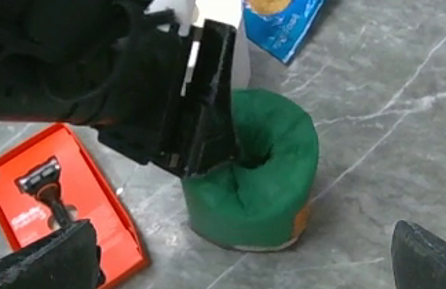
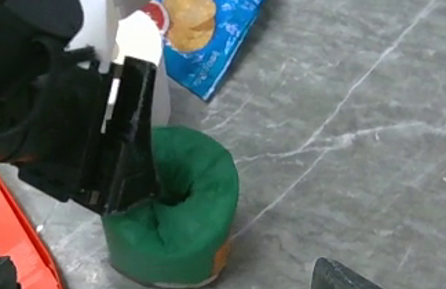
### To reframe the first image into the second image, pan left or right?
Right.

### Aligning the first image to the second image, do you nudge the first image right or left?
Left.

